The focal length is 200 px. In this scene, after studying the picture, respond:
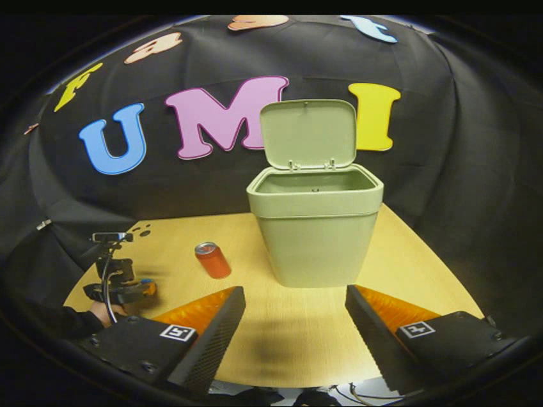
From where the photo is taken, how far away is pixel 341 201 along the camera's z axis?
25.2 centimetres

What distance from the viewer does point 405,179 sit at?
624mm

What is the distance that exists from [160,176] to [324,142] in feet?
2.011

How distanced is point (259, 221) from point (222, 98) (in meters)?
0.458

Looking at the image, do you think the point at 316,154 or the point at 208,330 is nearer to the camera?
the point at 208,330

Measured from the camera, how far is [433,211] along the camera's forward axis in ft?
1.933

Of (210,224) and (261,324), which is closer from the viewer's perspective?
(261,324)

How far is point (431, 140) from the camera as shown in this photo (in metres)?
0.484

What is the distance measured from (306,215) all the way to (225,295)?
17.9 cm

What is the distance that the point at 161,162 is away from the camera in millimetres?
618

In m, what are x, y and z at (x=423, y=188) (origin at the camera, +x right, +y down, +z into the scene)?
(0.613, -0.098, 0.606)

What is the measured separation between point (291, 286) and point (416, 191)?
2.165ft

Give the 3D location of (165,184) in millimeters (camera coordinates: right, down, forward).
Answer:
(-425, -100, 684)

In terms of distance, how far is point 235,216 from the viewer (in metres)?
0.792

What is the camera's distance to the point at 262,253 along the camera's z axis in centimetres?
54.6

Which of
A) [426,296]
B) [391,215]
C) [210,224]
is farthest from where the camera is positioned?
[210,224]

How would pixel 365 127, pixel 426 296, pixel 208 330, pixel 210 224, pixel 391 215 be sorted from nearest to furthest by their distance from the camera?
pixel 208 330, pixel 426 296, pixel 365 127, pixel 391 215, pixel 210 224

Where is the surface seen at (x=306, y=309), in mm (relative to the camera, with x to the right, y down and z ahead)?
(68, 246, 338)

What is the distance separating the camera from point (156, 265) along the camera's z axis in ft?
1.792

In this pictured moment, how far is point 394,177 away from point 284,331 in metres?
0.690

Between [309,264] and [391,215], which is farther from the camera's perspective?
[391,215]

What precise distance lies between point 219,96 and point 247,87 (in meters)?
0.090

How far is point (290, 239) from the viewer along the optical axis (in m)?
0.305
